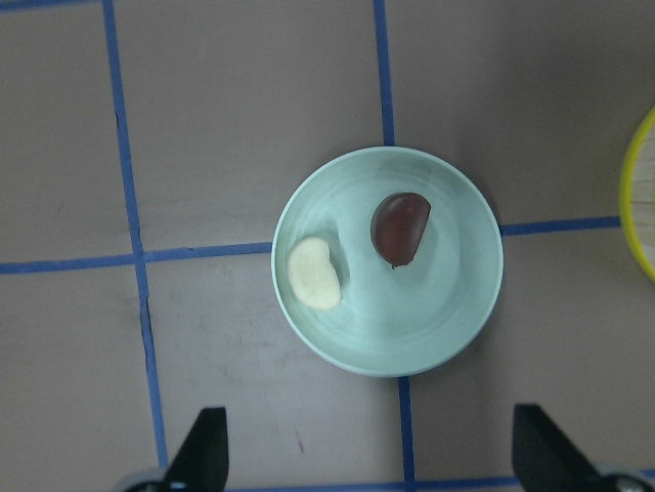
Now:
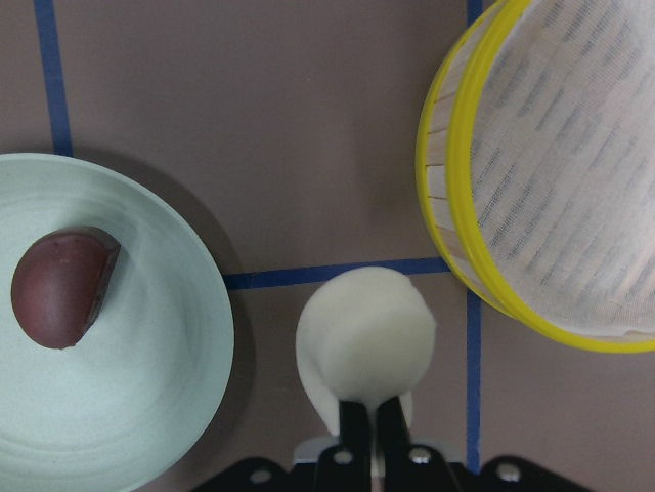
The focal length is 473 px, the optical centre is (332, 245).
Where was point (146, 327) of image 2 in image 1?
[435, 260]
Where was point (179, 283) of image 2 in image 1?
[459, 230]
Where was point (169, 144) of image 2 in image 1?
[454, 140]
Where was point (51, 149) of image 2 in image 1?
[382, 146]
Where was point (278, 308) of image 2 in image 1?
[522, 249]
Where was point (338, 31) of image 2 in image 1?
[568, 60]
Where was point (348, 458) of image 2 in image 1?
on the gripper
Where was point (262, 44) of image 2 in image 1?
[517, 72]
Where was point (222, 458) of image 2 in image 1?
[480, 355]
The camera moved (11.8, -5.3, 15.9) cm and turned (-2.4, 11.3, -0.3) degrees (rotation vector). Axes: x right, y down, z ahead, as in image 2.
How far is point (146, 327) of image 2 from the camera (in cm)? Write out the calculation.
Same point in image 1: (435, 260)
Lens distortion: small
With the camera's turn undone = (435, 260) rotated by (2.4, -11.3, 0.3) degrees = (340, 240)
Parallax in x = 340 - 146 = 194 px
Pixels from centre = 340 - 332 = 8 px
Depth = (focal length · move right - pixels from centre · move ahead) / parallax = (473 · 11.8 - 8 · 15.9) / 194 = (5581.4 - 127.2) / 194 = 5454.2 / 194 = 28.1 cm
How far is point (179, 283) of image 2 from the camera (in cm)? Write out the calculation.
Same point in image 1: (459, 230)
Lens distortion: small
With the camera's turn undone = (459, 230) rotated by (2.4, -11.3, 0.3) degrees = (363, 211)
Parallax in x = 363 - 179 = 184 px
Pixels from centre = 363 - 332 = 31 px
Depth = (focal length · move right - pixels from centre · move ahead) / parallax = (473 · 11.8 - 31 · 15.9) / 184 = (5581.4 - 492.9) / 184 = 5088.5 / 184 = 27.7 cm
